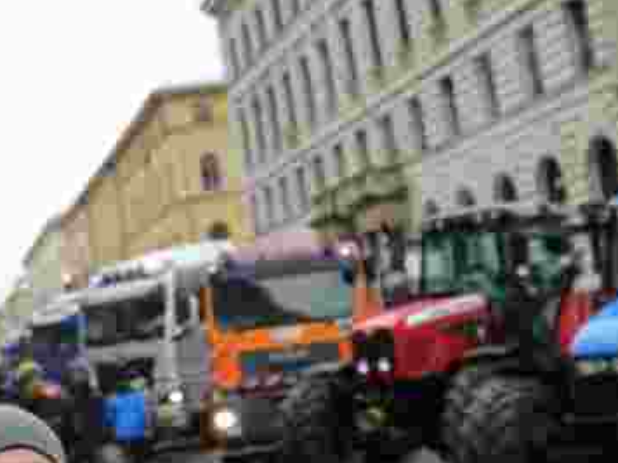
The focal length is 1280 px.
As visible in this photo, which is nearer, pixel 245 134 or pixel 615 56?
pixel 615 56

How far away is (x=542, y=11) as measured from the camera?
106ft

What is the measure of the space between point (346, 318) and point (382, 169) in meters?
24.5

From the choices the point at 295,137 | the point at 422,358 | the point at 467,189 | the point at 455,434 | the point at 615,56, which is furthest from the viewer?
the point at 295,137

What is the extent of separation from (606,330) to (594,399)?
19.9 inches

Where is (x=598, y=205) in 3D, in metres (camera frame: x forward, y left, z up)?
(11.56, -2.45, 0.23)

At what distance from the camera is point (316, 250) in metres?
17.7

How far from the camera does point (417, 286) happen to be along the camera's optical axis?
13636 millimetres

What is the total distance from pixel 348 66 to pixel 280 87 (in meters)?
8.30

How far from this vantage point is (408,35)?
41.3 metres

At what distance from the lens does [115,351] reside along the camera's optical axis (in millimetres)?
26010

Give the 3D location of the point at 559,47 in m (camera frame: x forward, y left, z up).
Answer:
(31.78, -5.89, 4.40)

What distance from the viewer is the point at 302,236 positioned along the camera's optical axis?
148 feet

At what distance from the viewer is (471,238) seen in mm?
13467

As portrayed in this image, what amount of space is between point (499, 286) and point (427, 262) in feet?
4.44

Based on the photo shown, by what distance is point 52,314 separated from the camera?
33268mm

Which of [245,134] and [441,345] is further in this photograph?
[245,134]

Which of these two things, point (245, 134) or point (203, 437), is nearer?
point (203, 437)

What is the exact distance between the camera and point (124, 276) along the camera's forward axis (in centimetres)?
2803

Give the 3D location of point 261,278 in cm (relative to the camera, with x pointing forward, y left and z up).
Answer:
(1700, 64, -62)

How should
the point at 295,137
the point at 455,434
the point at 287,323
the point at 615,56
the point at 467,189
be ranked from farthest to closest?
the point at 295,137, the point at 467,189, the point at 615,56, the point at 287,323, the point at 455,434

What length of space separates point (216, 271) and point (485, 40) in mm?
20459

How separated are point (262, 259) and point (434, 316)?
4842 mm
